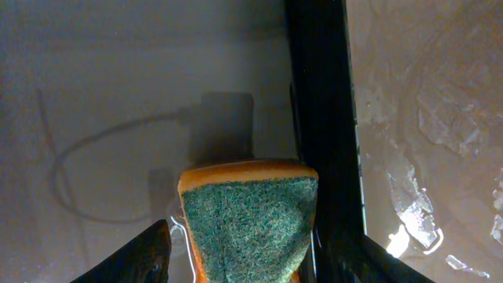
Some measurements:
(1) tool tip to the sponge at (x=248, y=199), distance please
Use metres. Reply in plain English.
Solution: The straight-line distance between the gripper tips and the sponge at (x=248, y=199) is 0.017 metres.
